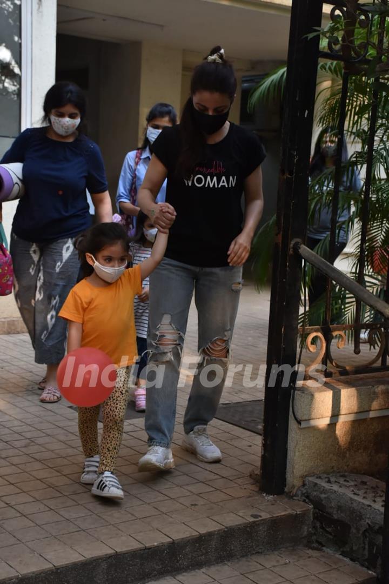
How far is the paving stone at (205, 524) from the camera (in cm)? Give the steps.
Edge pixels: (188, 528), (220, 522)
True size ≈ 14.0 cm
Apparent size = √((220 − 188)² + (528 − 522)²) = 33 px
Focal length ≈ 810 px
Distance from the camera = focal length × true size / apparent size = 810 × 14.0 / 33 = 343.6 cm
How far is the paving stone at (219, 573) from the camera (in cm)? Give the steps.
Edge pixels: (205, 576), (239, 571)
True size ≈ 15.0 cm
Apparent size = √((239 − 205)² + (576 − 571)²) = 34 px
Distance from the camera = focal length × true size / apparent size = 810 × 15.0 / 34 = 357.4 cm
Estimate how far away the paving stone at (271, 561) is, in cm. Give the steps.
Edge pixels: (256, 563), (288, 557)
True size ≈ 14.7 cm
Apparent size = √((288 − 256)² + (563 − 557)²) = 33 px
Distance from the camera = focal length × true size / apparent size = 810 × 14.7 / 33 = 360.8 cm
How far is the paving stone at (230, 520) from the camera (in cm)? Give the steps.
Edge pixels: (209, 518), (246, 521)
True size ≈ 16.6 cm
Apparent size = √((246 − 209)² + (521 − 518)²) = 37 px
Distance from the camera = focal length × true size / apparent size = 810 × 16.6 / 37 = 363.4 cm
